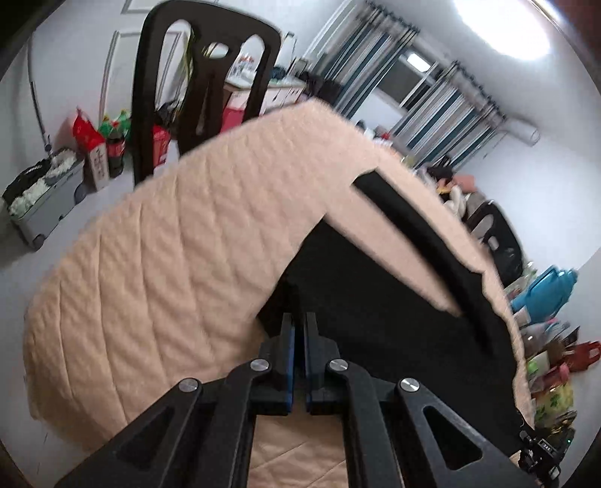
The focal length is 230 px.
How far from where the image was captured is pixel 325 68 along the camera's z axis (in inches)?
115.74

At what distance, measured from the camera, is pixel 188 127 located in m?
0.42

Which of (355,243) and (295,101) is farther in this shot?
(295,101)

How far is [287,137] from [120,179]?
1.12 metres

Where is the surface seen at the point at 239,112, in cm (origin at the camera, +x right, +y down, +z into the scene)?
(-41.8, -107.4, 140.1)

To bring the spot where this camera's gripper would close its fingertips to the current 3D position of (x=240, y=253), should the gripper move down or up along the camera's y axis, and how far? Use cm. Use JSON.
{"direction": "up", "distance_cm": 3.9}

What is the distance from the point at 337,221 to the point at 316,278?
0.295 feet

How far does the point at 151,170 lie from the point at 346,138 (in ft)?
1.40

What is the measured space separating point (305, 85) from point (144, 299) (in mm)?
3098

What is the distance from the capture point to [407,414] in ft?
0.17

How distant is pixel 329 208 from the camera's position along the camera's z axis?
24.7 cm

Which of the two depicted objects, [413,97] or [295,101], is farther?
[413,97]

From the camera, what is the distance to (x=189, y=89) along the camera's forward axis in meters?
0.35

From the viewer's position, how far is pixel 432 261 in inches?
12.12

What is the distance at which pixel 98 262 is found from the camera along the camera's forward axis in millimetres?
97

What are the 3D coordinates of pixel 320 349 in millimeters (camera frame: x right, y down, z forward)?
(10, 37, 88)

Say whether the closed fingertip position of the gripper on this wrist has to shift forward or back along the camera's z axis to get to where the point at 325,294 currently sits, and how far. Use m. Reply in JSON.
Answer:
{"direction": "forward", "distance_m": 0.036}

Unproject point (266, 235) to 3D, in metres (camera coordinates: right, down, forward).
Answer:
(-0.023, -0.018, 0.178)

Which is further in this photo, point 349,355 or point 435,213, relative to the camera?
point 435,213

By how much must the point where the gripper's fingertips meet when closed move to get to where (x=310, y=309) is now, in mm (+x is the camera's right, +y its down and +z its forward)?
(9, -2, 17)

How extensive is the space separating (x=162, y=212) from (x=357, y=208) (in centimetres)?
22.5

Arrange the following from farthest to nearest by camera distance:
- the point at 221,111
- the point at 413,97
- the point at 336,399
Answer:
the point at 413,97, the point at 221,111, the point at 336,399

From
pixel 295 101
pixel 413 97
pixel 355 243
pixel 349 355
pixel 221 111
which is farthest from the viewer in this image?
pixel 413 97

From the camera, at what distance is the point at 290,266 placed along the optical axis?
0.17 metres

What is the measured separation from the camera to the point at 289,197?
220mm

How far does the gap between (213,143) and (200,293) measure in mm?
165

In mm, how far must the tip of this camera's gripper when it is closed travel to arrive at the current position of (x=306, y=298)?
24
